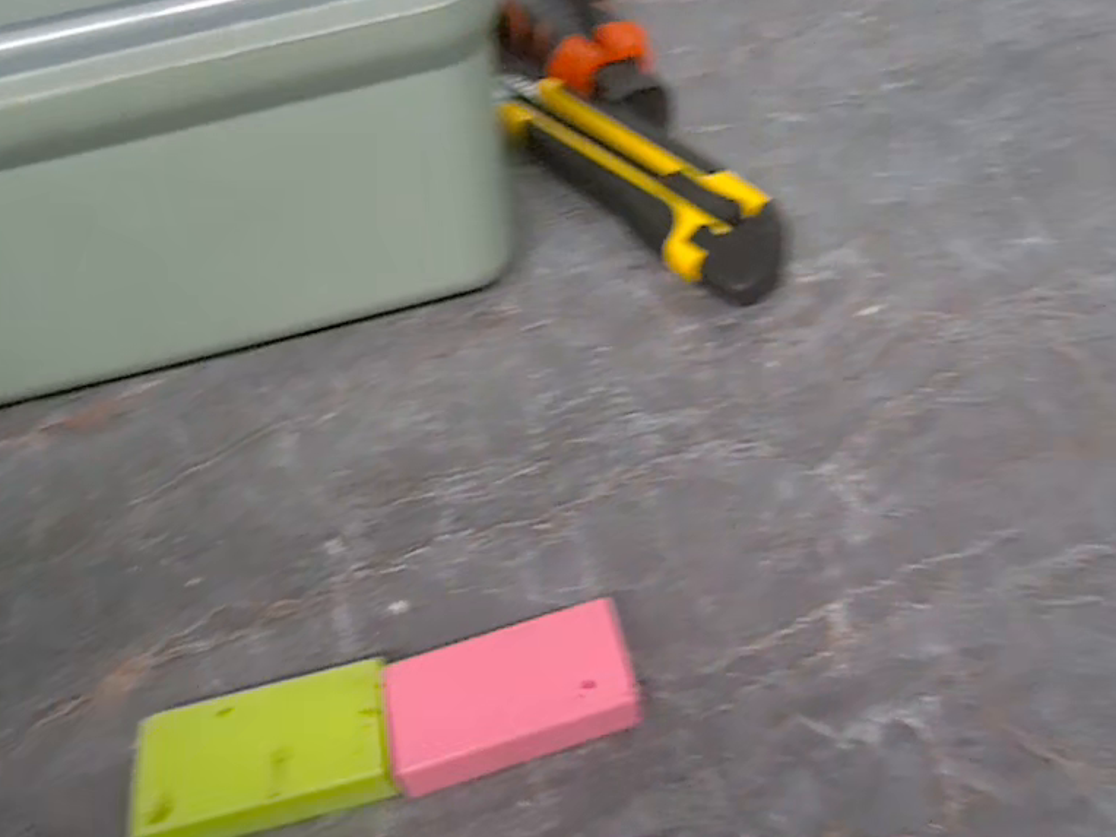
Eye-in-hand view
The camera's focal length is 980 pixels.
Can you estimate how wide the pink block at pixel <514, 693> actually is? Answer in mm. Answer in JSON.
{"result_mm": 31}
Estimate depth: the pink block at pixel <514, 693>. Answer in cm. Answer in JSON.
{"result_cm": 24.1}
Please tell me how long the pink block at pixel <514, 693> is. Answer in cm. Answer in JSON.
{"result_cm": 6.0}
